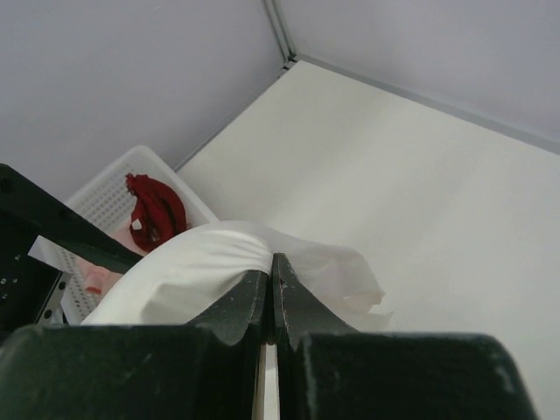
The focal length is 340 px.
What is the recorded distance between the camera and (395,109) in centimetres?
65.7

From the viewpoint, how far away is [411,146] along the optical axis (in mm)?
601

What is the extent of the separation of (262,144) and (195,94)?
212mm

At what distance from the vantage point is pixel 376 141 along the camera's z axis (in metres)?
0.632

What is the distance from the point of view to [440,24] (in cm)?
52.4

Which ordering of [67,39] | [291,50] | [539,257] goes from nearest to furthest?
1. [539,257]
2. [67,39]
3. [291,50]

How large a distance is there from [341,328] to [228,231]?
8.2cm

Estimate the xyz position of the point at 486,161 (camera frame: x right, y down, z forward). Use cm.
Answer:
(32.9, -8.2, 54.2)

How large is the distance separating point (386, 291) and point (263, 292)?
1.400 feet

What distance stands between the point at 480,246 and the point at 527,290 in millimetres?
76

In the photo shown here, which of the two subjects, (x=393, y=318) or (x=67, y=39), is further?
(x=67, y=39)

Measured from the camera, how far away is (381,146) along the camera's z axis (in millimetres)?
621

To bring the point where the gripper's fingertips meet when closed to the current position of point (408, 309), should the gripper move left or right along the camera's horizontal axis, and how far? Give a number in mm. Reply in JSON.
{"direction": "right", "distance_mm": 179}

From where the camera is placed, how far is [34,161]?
2.098 ft

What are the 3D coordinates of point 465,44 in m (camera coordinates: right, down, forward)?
(0.284, -0.259, 0.519)

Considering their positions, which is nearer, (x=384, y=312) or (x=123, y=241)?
(x=384, y=312)

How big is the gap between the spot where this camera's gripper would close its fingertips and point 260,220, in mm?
475

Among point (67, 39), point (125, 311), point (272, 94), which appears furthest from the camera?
point (272, 94)

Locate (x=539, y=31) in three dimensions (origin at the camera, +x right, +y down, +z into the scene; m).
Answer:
(0.333, -0.232, 0.435)

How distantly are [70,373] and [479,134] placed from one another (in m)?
0.663

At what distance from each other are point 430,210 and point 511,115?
212mm

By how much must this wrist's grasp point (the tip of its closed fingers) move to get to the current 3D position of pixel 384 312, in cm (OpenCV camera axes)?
(14.9, 11.8, 32.4)

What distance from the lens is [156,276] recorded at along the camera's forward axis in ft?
0.450

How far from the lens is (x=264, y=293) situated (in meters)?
0.098

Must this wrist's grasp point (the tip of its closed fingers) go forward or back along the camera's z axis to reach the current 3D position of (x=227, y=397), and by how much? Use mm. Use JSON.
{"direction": "back", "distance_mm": 106}

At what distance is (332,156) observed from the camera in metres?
0.647
